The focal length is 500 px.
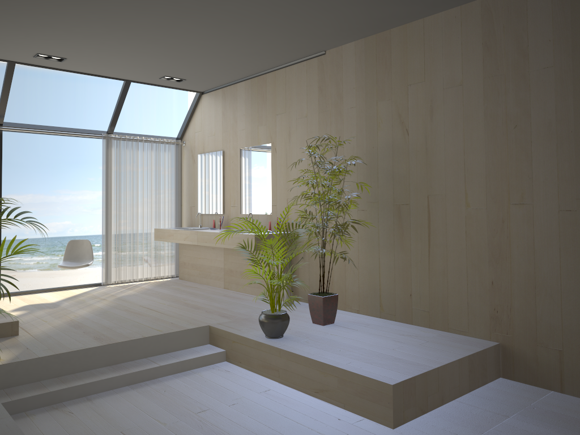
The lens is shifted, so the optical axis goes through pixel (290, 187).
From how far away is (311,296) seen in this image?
15.1ft

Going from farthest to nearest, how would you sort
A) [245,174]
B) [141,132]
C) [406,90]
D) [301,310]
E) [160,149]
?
[141,132], [160,149], [245,174], [301,310], [406,90]

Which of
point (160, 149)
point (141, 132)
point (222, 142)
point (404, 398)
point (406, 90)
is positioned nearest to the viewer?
point (404, 398)

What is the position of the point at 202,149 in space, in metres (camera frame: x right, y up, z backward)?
(-1.28, 0.55, -7.31)

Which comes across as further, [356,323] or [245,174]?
[245,174]

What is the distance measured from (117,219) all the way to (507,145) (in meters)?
5.24

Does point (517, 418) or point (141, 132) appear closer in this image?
point (517, 418)

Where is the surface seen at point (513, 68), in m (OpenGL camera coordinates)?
(1.73, 0.92, -3.87)

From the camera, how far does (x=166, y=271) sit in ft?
24.5

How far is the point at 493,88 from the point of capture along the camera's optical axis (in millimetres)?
3987

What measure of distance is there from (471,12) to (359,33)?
1111mm

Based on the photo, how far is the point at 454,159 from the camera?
13.9 ft

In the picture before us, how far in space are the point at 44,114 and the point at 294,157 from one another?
12906 mm

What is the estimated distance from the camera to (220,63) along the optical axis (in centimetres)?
585

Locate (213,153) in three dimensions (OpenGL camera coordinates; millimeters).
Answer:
(-1069, 480, -7036)

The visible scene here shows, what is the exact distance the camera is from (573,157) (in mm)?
3535

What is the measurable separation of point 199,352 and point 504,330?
251 centimetres

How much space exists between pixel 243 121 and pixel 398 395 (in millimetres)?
4291

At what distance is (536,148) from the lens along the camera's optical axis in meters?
3.73

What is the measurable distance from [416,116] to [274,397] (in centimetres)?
266

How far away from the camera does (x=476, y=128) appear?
161 inches

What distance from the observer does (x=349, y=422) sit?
10.2 feet

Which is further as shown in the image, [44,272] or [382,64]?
[44,272]
